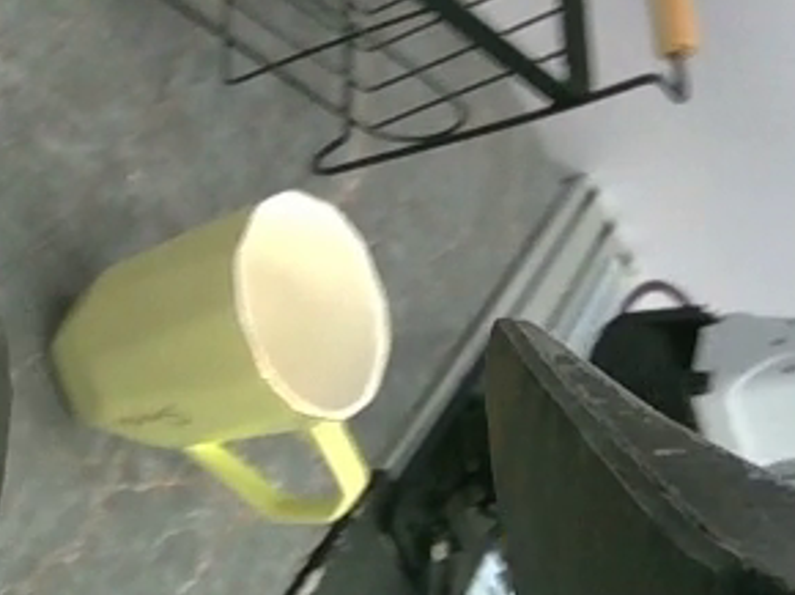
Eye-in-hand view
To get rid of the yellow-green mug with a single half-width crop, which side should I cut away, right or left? Left.
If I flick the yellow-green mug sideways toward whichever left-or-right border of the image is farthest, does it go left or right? Right.
